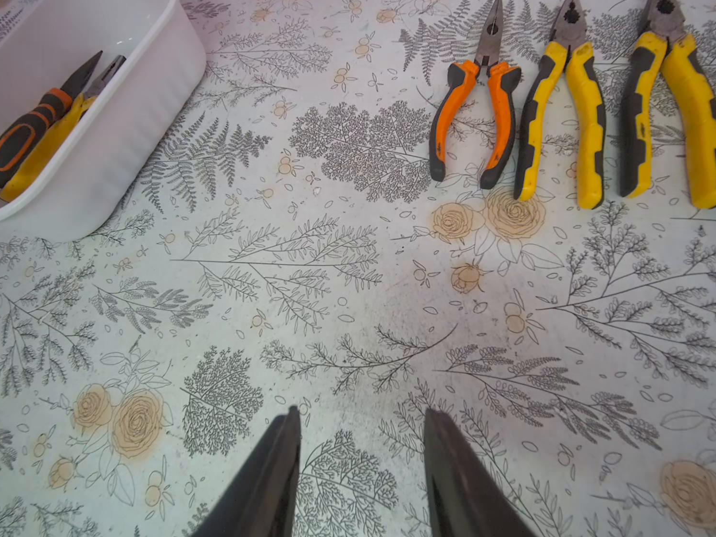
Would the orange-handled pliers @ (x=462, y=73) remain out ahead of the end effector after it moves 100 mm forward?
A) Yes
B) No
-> A
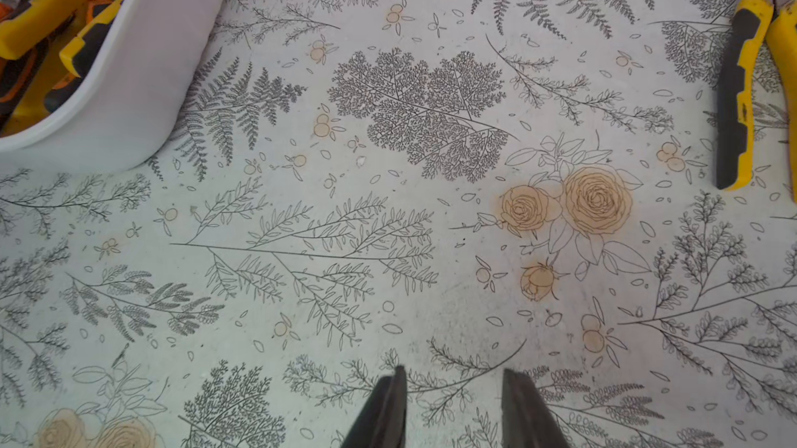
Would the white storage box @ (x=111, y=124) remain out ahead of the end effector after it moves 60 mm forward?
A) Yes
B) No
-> A
